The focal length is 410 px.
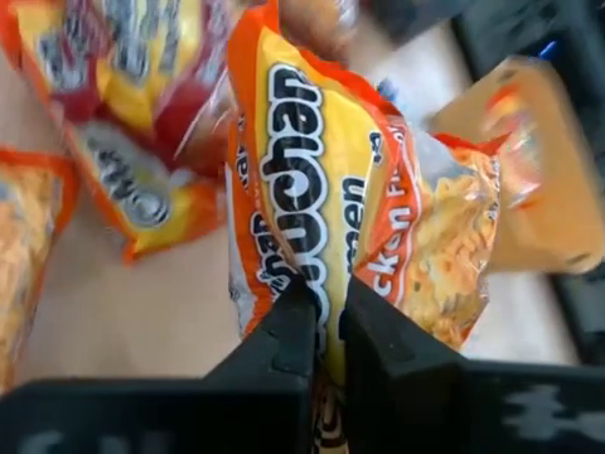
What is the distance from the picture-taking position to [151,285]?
0.696 feet

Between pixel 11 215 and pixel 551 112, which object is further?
pixel 551 112

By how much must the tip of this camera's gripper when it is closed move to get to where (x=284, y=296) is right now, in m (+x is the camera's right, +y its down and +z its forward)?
(-0.008, -0.003, -0.021)

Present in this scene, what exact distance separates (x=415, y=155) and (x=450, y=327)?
0.055 meters

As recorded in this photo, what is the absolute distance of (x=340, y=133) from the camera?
10.5 centimetres

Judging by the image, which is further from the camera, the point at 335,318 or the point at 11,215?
the point at 11,215

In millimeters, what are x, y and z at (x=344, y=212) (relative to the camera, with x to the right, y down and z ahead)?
(10, -3, 97)

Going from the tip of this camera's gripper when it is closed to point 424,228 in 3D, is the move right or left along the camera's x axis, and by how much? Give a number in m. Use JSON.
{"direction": "right", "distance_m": 0.034}

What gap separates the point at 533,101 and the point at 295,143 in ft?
1.523

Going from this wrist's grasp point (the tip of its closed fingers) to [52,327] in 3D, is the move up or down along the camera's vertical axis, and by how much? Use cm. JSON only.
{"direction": "down", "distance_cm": 2.7}

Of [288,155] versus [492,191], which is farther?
[492,191]

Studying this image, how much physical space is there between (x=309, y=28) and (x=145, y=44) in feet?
0.600

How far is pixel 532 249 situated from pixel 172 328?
1.054 feet

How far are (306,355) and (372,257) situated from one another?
54 millimetres

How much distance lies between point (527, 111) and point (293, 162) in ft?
1.517

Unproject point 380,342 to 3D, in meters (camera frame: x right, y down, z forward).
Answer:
(0.013, 0.019, 0.068)

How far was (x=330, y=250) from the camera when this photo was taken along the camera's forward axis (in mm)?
92

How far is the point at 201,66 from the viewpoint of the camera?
190mm

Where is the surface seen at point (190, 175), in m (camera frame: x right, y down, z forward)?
(-0.055, -0.025, 0.198)

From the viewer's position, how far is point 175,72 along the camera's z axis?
0.179 metres

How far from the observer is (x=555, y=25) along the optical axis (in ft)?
8.326

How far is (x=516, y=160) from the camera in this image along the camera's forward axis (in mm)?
427

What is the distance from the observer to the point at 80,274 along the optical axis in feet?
0.627

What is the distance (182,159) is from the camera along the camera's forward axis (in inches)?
7.48

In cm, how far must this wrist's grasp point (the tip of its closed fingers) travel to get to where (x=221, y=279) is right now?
14.0

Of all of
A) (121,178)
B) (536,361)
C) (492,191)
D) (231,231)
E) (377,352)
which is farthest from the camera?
(536,361)

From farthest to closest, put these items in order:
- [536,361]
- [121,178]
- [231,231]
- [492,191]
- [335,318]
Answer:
[536,361]
[121,178]
[492,191]
[231,231]
[335,318]
